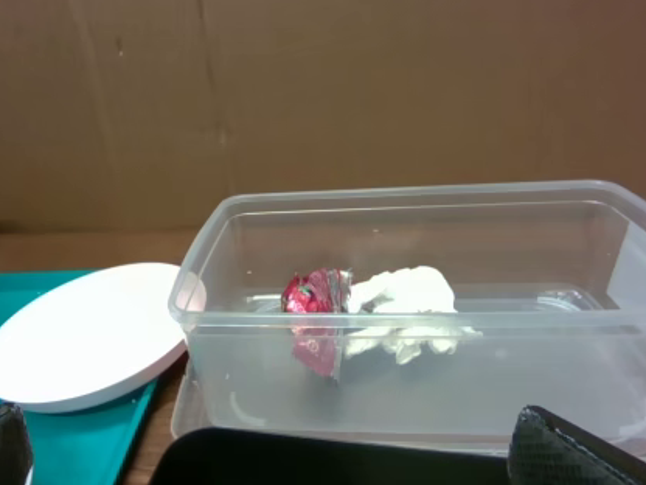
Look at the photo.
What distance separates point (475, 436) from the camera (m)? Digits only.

0.306

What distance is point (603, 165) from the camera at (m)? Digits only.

0.588

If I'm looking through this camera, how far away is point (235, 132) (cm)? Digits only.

58.8

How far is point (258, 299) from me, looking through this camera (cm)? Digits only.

45.8

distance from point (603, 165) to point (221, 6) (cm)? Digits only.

45.0

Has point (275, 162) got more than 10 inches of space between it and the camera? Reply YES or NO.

YES

